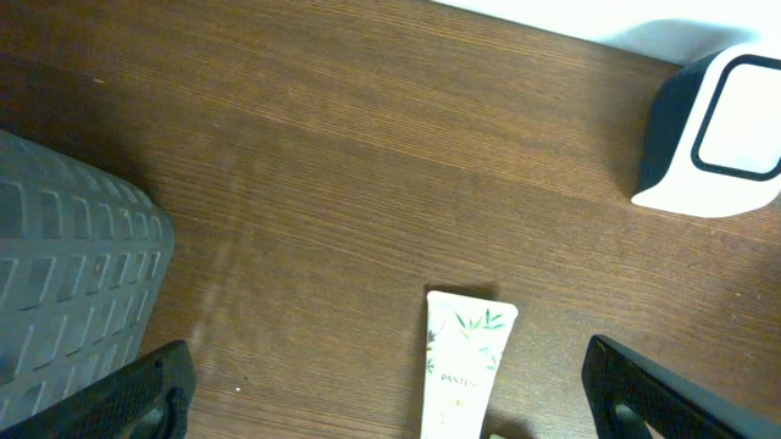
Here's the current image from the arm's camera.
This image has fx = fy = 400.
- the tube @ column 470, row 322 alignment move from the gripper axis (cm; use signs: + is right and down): (6.6, 15.2)
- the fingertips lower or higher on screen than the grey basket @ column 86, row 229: lower
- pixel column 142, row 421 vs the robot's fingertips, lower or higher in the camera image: lower
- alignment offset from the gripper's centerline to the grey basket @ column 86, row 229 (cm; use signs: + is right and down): (-16.7, 2.7)
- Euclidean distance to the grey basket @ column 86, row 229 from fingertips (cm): 20.7
